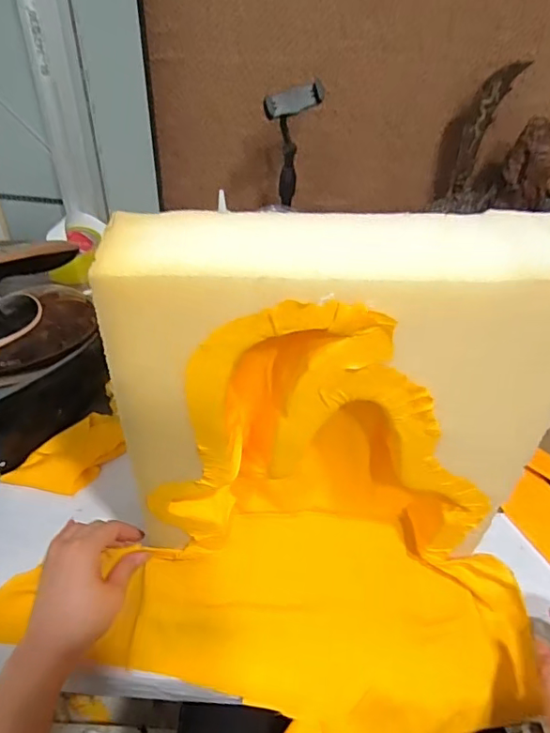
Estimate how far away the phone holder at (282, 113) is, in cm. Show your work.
Edge pixels: (318, 80), (280, 208)
Physical size ≈ 18.7 cm
Size in the image = √((318 - 280)² + (208 - 80)²) = 134 px
Focal length ≈ 540 px
Distance from the camera = focal length · physical size / size in the image = 540 · 18.7 / 134 = 75.4 cm
